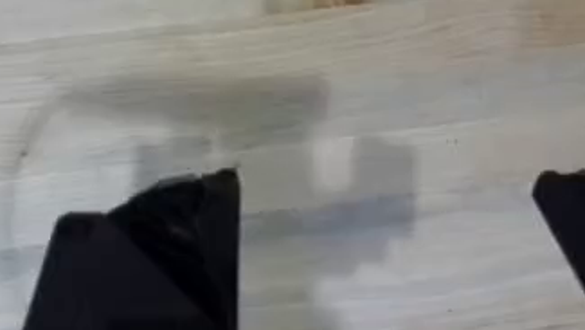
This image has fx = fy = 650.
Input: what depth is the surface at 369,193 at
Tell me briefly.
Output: Estimated at 47.6 centimetres.
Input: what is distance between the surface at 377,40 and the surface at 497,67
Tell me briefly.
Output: About 9.1 centimetres, straight-line.
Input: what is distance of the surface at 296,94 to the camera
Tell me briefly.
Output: 46.4 centimetres, roughly.
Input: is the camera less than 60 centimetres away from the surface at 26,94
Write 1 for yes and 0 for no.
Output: 1
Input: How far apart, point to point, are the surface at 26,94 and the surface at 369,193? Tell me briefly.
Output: approx 25.0 centimetres
